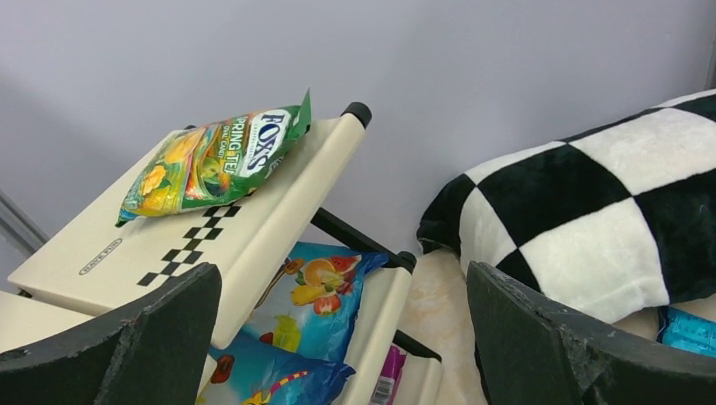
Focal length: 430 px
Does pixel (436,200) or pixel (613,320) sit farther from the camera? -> Between pixel (436,200) and pixel (613,320), the more distant from the lens is pixel (436,200).
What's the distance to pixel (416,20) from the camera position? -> Seen from the camera, pixel (416,20) lies at a depth of 64.8 cm.
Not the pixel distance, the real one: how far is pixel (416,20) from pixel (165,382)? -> distance from pixel (416,20) to pixel (165,382) is roughly 64.5 cm
